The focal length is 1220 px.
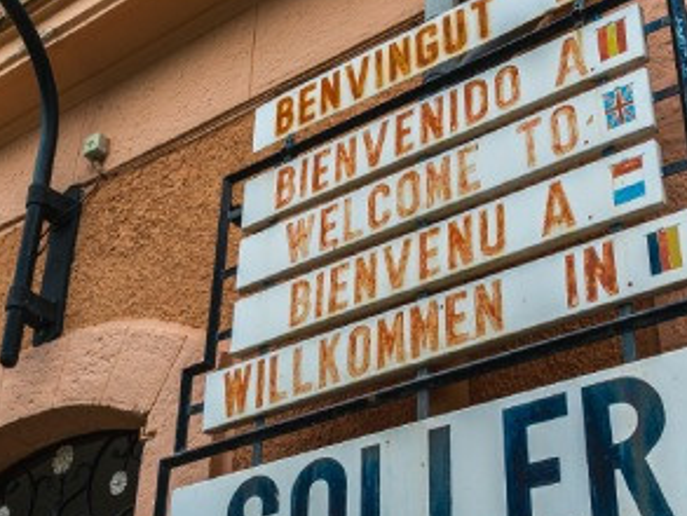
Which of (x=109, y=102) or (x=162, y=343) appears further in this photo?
(x=109, y=102)

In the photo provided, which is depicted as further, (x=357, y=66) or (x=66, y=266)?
(x=66, y=266)

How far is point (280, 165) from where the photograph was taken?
344 centimetres

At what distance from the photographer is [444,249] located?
291cm

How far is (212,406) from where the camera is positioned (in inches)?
125

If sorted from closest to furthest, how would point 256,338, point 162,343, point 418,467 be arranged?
point 418,467, point 256,338, point 162,343

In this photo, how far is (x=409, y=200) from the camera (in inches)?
121

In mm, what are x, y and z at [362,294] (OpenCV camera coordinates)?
(43, 90, 3010)

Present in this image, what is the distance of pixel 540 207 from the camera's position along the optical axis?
9.11 ft

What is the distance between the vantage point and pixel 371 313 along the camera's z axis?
300 cm

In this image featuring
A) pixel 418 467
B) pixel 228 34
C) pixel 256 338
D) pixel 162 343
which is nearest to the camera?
pixel 418 467

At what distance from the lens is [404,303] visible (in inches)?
116

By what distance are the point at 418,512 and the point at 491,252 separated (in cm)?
62

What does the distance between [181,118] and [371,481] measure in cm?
200

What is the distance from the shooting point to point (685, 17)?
2847 millimetres

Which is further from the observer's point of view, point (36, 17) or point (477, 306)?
point (36, 17)

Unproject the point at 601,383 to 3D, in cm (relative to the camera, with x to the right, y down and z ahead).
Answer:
(51, 25, 249)

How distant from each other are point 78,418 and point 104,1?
1.60m

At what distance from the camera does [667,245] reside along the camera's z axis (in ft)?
8.28

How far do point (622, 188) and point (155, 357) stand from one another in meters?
1.67

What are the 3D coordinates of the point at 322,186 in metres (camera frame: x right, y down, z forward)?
(-0.06, -0.19, 3.28)

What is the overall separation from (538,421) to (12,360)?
217cm

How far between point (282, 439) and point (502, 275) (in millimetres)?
834
